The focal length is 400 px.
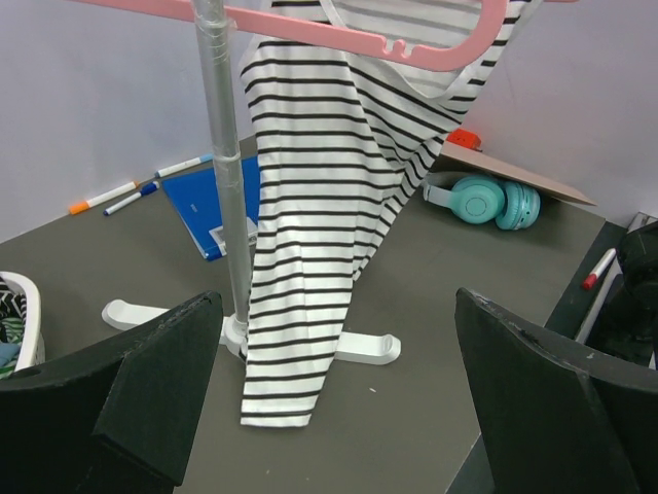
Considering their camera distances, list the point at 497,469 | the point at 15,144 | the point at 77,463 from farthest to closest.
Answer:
1. the point at 15,144
2. the point at 497,469
3. the point at 77,463

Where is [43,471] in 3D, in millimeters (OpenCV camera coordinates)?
(-47, 36, 65)

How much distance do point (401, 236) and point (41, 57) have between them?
0.59m

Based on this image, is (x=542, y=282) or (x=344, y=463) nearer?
(x=344, y=463)

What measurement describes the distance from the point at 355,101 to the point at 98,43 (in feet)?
1.62

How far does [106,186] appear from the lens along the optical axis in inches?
28.04

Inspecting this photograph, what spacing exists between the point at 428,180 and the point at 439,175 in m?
0.03

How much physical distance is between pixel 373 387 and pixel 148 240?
42.3 centimetres

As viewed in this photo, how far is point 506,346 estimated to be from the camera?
0.10 m

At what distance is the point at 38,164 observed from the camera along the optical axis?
24.21 inches

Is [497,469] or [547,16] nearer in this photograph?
[497,469]

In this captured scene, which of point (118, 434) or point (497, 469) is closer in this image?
point (118, 434)

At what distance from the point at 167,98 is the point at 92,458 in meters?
0.77

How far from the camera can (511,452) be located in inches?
3.95

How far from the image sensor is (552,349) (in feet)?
0.29

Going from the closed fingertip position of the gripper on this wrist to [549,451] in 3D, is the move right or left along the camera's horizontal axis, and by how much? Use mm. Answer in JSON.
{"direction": "right", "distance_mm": 43}

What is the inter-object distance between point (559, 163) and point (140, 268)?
0.79 metres

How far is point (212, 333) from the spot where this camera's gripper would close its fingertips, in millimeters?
46

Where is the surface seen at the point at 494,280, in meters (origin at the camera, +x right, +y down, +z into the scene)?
(0.240, 0.049, 0.601)

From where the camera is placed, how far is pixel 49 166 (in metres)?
0.63

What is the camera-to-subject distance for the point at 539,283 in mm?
602

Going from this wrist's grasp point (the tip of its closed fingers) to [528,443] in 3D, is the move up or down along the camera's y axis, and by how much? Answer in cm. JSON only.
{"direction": "down", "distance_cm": 2.5}

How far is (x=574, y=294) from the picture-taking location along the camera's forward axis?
59.0 centimetres

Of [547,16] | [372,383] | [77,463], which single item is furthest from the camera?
[547,16]

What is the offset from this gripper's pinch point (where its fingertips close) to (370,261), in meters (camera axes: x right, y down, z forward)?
(0.055, 0.003, 0.473)

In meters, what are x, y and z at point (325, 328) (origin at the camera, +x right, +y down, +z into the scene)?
(-0.009, 0.086, 0.429)

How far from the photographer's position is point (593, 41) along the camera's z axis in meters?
0.66
